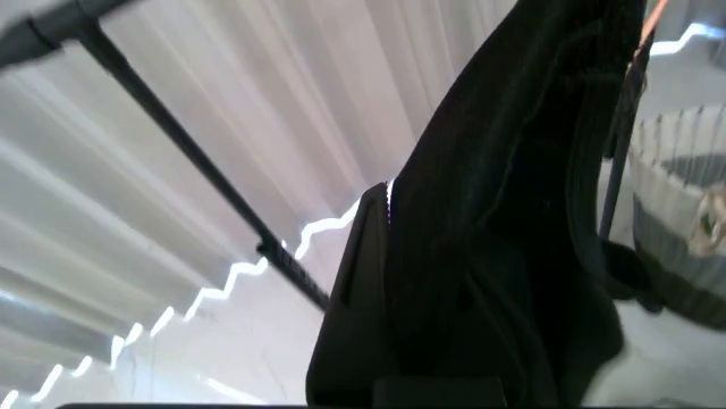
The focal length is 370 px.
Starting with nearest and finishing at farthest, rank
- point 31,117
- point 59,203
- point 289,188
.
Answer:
point 31,117, point 59,203, point 289,188

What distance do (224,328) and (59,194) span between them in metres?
0.70

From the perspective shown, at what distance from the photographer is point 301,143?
127.6 cm

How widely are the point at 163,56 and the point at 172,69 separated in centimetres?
3.9

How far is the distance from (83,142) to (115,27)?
33.3 cm

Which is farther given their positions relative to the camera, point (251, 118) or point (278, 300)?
point (278, 300)

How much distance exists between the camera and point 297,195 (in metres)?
1.43

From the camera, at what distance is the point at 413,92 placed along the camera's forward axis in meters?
1.29

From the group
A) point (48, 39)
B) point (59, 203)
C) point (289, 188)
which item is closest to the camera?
point (48, 39)

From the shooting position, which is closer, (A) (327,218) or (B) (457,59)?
(B) (457,59)

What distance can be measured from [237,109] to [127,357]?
1.12 meters

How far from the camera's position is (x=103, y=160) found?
3.449 feet

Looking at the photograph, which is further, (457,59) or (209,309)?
(209,309)

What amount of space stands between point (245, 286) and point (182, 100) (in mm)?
773

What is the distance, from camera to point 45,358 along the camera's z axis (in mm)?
1413

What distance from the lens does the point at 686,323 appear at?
943 mm

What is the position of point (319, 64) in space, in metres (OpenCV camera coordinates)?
(-0.122, -0.426, 1.105)

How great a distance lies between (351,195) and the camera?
151.8cm

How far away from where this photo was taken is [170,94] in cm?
101.1

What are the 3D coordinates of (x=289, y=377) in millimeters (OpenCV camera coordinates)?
(-229, 559, 1200)

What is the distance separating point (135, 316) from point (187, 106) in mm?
925

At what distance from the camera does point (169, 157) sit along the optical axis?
1127mm

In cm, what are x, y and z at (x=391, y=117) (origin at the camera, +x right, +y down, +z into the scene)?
(11.4, -31.9, 132.9)
